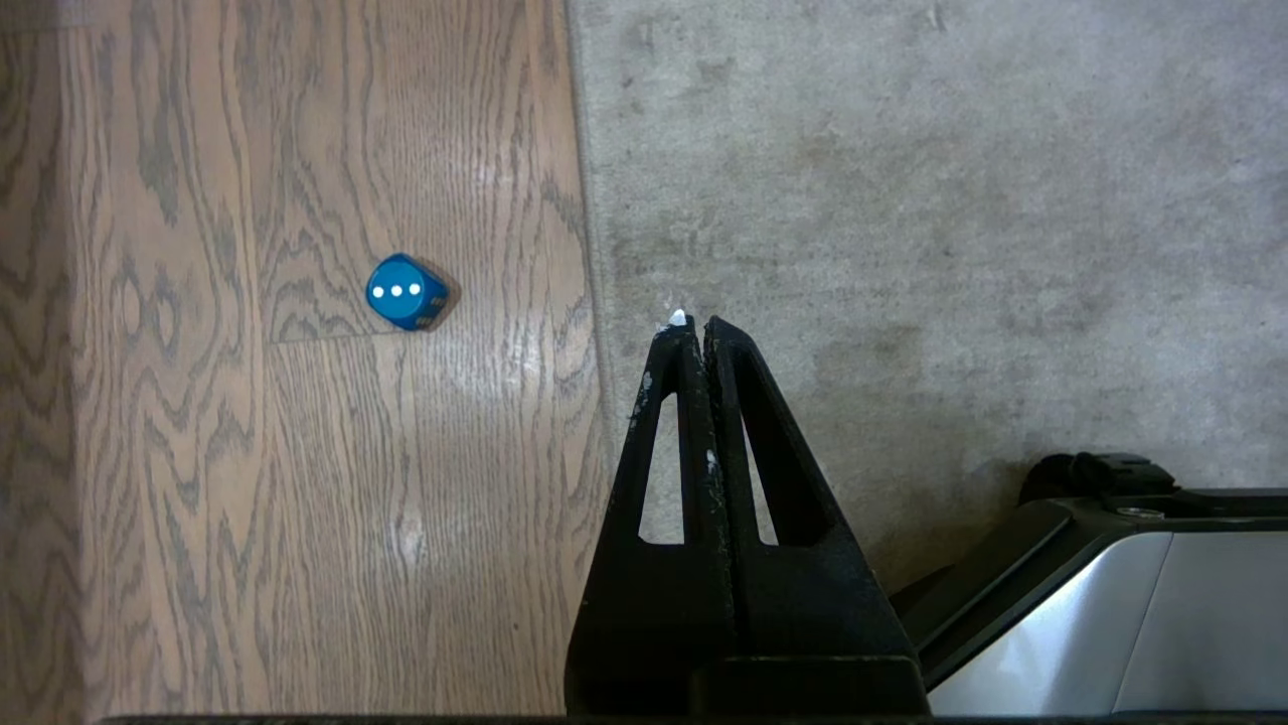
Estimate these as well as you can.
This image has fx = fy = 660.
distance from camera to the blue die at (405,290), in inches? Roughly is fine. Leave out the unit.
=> 20
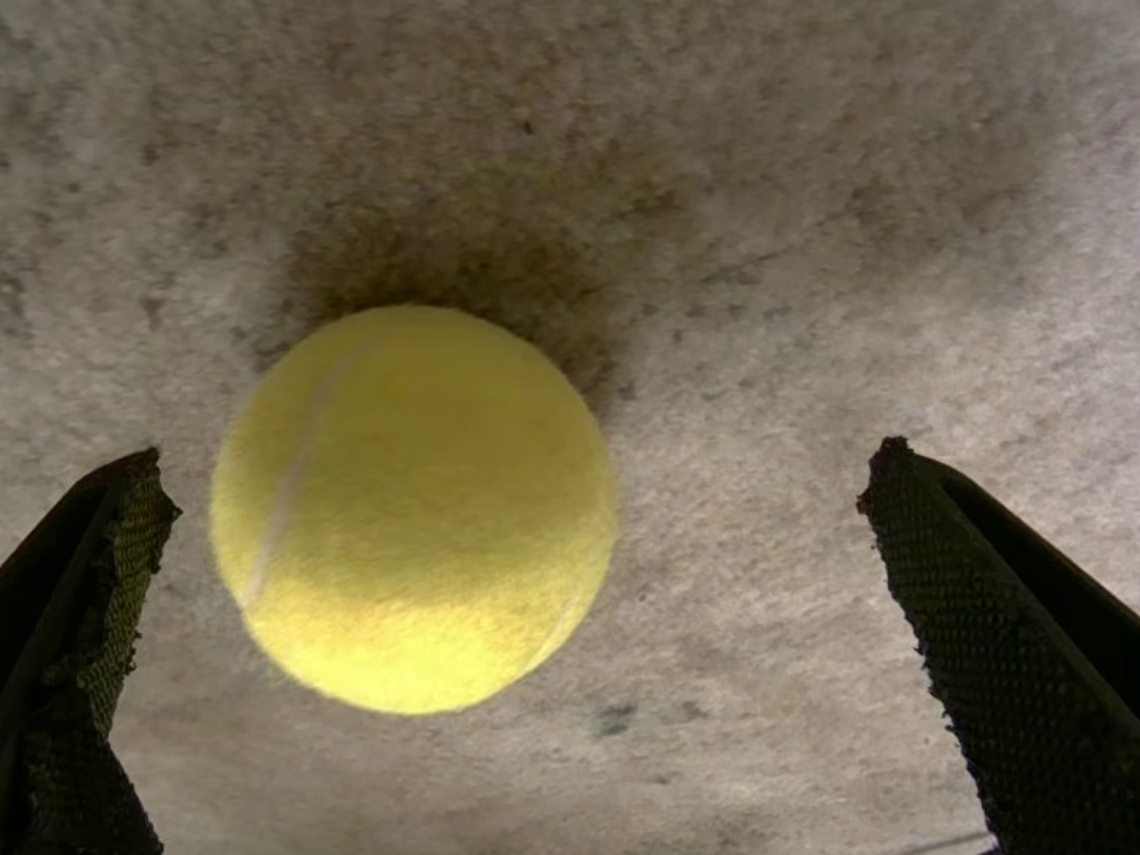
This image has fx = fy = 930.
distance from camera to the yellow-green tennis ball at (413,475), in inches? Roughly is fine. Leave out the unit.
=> 5
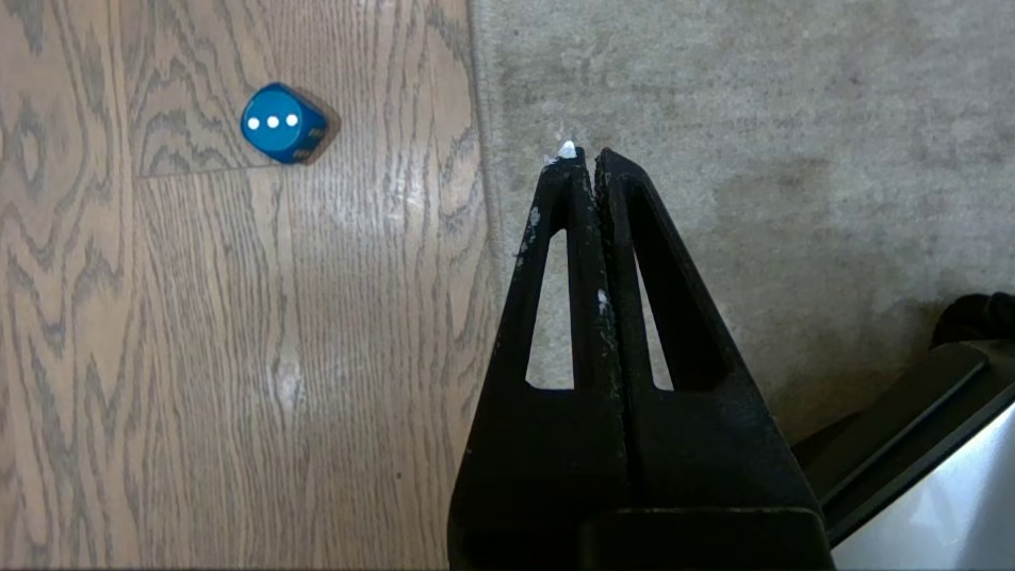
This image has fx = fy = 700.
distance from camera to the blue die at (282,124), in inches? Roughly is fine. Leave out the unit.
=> 20
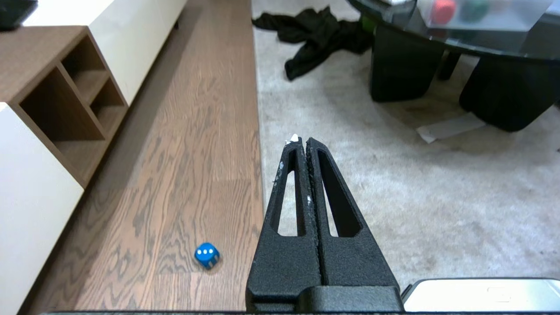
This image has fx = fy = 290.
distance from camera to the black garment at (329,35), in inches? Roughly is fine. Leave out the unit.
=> 57
